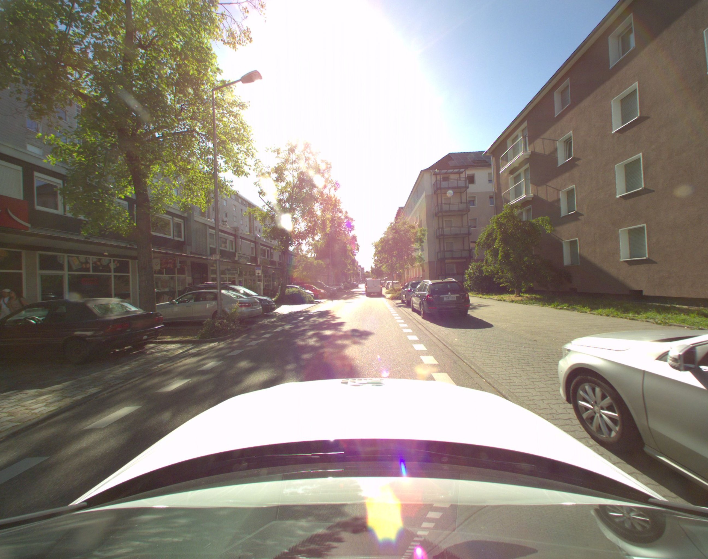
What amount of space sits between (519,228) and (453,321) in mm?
8639

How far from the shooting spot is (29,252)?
10.8m

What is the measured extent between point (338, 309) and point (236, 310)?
6.37 m

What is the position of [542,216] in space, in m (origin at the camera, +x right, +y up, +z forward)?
(11.41, 3.78, 16.45)

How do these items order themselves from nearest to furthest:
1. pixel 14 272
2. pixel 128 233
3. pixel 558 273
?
pixel 128 233 → pixel 14 272 → pixel 558 273

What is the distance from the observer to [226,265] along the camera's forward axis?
24.3m

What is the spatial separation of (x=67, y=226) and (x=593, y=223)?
2480 centimetres

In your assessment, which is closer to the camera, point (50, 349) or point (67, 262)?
point (50, 349)

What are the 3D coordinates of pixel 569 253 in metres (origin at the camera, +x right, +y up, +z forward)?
(11.66, 1.32, 14.70)

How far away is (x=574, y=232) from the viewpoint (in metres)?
14.0

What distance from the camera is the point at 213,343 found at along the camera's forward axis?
7.78 metres

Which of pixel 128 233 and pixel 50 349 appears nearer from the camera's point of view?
pixel 50 349

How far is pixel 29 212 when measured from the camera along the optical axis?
920cm

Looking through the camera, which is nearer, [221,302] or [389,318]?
[221,302]

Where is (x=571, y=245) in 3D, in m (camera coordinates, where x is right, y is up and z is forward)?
(11.76, 1.79, 14.66)

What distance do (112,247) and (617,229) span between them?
22549 millimetres

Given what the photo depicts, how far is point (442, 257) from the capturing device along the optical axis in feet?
104

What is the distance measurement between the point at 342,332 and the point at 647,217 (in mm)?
12585

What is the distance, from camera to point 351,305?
17779 mm

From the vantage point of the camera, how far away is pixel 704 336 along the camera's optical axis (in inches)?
66.6

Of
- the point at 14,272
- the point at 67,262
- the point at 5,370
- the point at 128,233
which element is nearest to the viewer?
the point at 5,370

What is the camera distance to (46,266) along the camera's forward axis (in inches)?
447

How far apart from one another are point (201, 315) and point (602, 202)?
1830 centimetres
